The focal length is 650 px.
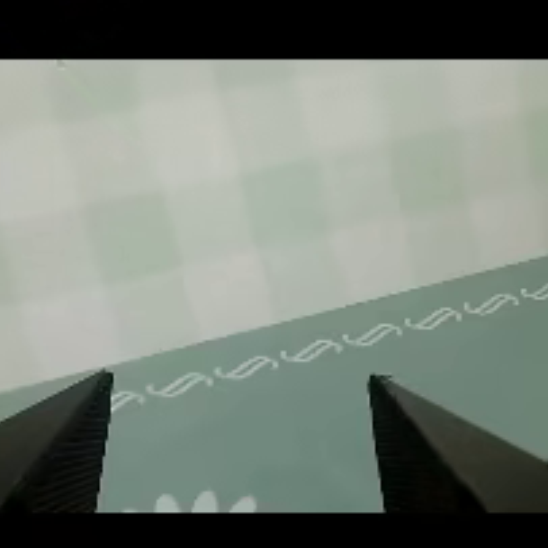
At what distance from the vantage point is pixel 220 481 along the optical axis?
0.326 metres

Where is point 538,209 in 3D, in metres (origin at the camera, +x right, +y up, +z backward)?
(0.145, 0.035, -0.363)

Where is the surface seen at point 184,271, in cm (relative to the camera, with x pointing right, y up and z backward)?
(-4.4, 0.1, -31.7)

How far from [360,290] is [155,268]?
0.349 feet

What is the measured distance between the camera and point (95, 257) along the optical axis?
307 mm

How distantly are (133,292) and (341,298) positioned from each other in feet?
0.348

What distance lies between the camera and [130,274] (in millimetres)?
311

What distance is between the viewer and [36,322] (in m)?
0.302

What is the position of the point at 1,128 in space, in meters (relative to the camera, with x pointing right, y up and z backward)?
(-0.125, 0.067, -0.294)

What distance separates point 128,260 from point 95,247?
0.016 metres

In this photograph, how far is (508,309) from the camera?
0.361 metres

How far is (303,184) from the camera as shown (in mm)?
330

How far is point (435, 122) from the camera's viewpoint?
34.6 centimetres

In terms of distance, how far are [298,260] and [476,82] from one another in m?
0.135

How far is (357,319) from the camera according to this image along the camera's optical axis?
34.0cm

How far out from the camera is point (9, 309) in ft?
0.979

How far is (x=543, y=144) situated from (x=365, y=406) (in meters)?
0.173

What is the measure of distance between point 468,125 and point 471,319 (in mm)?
104
